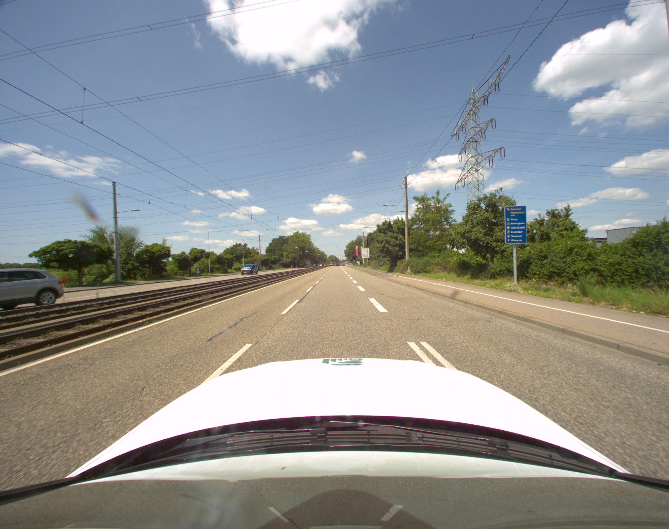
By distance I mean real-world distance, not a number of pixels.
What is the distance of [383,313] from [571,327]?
420cm

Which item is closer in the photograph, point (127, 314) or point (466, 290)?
point (127, 314)

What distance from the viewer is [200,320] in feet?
23.3

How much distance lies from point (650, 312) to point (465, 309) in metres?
4.22

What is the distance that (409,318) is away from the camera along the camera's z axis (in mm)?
6834

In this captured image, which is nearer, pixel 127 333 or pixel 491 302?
pixel 127 333

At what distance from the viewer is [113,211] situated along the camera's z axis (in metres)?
28.5

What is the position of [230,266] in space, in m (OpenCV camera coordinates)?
(-32.07, 0.91, 74.09)

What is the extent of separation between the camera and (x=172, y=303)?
1146 centimetres

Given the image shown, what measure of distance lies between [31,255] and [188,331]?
28809mm

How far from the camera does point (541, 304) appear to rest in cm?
797

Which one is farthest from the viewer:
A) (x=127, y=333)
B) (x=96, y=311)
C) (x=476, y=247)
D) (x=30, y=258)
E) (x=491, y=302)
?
(x=30, y=258)

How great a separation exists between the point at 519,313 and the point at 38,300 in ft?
58.0

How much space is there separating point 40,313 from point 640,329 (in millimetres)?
17134

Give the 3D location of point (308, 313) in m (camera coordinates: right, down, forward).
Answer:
(-0.96, 1.55, 7.83)

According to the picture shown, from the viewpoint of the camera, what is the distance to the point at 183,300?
40.4 ft

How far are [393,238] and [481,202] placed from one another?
19.7m

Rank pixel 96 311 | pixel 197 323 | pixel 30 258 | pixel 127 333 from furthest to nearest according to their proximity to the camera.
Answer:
1. pixel 30 258
2. pixel 96 311
3. pixel 197 323
4. pixel 127 333

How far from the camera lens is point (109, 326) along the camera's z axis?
22.1ft

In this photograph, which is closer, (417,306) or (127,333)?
(127,333)

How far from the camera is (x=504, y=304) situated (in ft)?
26.3

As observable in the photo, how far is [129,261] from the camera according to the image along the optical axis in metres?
31.9

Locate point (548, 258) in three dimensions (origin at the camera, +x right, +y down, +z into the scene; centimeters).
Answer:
(995, -19, 1192)
